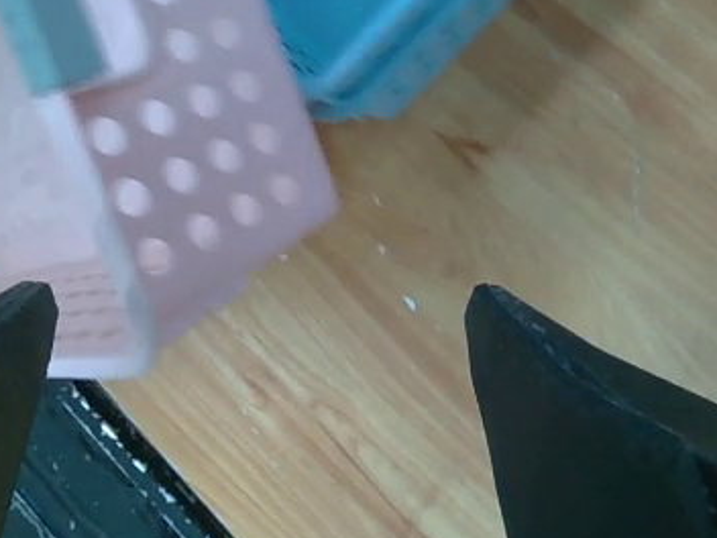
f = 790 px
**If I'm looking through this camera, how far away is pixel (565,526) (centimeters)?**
Roughly 10.5 cm

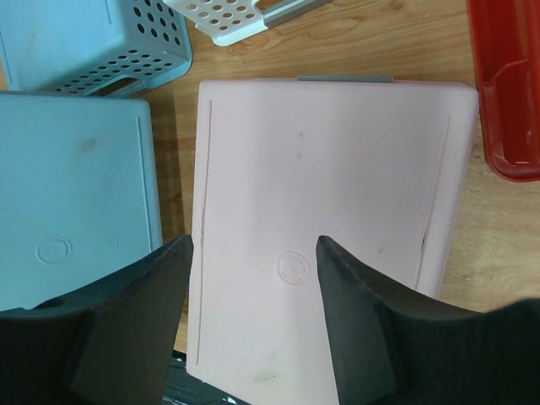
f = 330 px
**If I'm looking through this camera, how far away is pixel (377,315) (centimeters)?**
Roughly 7.0 cm

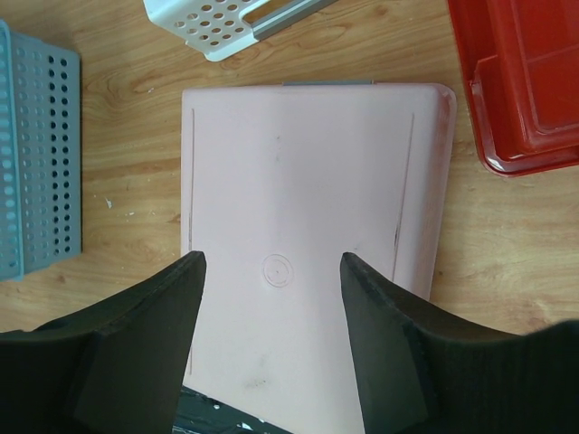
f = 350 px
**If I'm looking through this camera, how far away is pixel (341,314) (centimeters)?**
Roughly 24.5 cm

